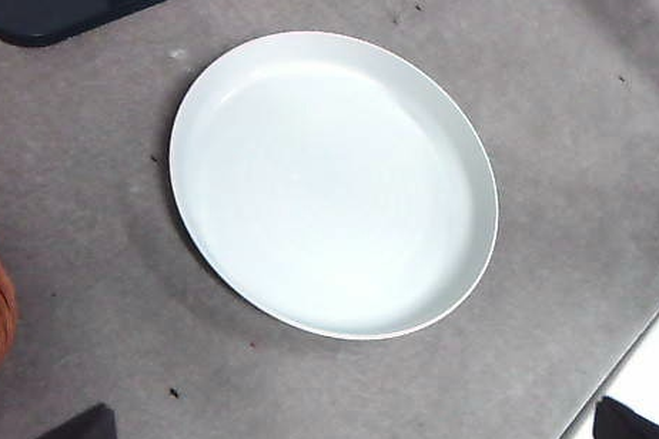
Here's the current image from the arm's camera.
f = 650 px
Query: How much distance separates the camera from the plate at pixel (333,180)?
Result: 36.8 centimetres.
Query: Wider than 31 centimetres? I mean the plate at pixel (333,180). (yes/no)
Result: No.
